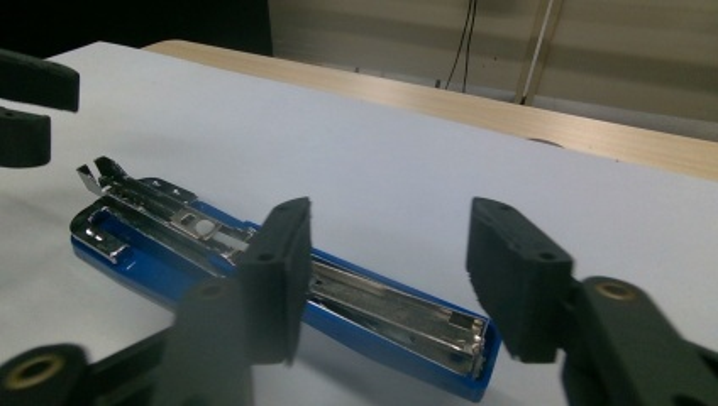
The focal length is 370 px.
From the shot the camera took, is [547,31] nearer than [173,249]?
No

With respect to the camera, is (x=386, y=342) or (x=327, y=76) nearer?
(x=386, y=342)

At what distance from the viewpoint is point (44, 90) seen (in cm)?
18.9

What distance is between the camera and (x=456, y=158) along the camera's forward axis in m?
0.25

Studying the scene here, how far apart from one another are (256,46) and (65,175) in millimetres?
1052

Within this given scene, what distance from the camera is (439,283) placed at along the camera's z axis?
174 mm

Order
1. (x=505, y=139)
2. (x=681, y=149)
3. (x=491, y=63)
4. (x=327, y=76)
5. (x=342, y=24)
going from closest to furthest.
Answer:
(x=505, y=139) < (x=681, y=149) < (x=327, y=76) < (x=491, y=63) < (x=342, y=24)

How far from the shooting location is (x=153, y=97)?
0.34m

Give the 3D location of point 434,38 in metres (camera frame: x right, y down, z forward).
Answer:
(0.266, -0.576, 1.284)

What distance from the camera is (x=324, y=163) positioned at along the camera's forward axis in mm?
253

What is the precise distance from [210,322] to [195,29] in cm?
108.9

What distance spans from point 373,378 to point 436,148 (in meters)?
0.17

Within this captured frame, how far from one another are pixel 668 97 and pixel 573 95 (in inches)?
10.00

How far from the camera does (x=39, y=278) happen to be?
183 mm

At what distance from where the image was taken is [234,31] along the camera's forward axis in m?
1.08

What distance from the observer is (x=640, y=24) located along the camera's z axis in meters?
1.05

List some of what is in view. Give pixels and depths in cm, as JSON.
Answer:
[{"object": "stapler", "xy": [185, 229], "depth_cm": 16.3}]

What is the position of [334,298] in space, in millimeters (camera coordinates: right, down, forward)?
(-8, 34, 130)
